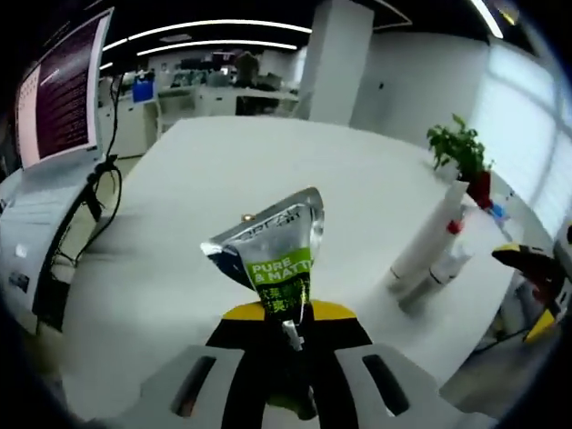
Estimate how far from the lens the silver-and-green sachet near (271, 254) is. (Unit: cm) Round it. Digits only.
12
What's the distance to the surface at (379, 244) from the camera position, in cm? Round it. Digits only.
33
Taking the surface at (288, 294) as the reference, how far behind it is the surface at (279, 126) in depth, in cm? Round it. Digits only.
74
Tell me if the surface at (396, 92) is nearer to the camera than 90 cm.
No
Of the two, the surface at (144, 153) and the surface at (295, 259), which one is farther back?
surface at (144, 153)
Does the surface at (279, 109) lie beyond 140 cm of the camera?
Yes
